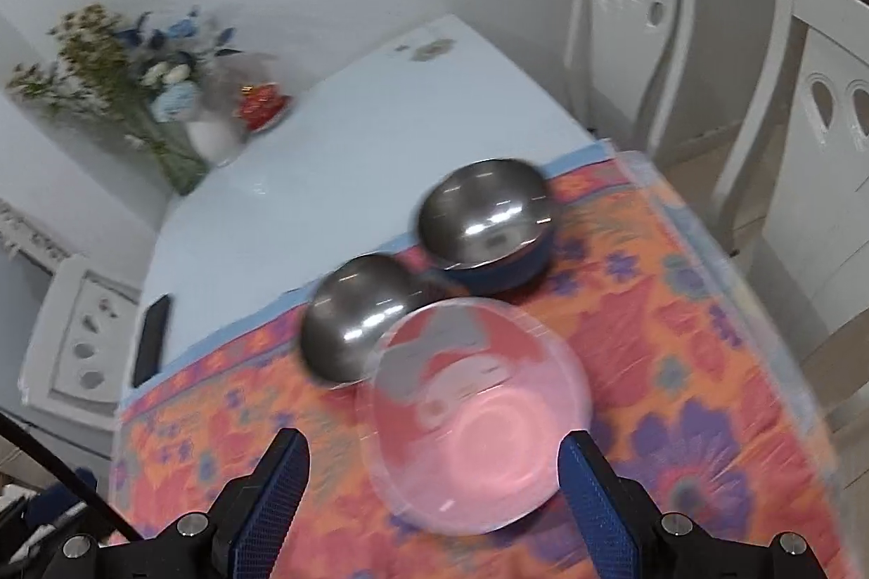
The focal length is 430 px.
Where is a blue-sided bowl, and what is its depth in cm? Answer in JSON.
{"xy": [484, 228], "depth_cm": 36.9}
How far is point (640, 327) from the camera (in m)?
0.287
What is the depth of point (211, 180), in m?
0.815
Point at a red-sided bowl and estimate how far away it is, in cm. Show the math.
Position in the image: (361, 326)
Endpoints: (304, 364), (407, 265)
Size in pixels = √((407 - 304)² + (364 - 265)²) = 143 px
Physical size ≈ 11.5 cm
Depth = focal length × physical size / size in pixels = 430 × 11.5 / 143 = 34.6 cm
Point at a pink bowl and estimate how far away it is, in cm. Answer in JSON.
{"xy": [481, 417], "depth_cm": 31.1}
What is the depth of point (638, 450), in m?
0.249
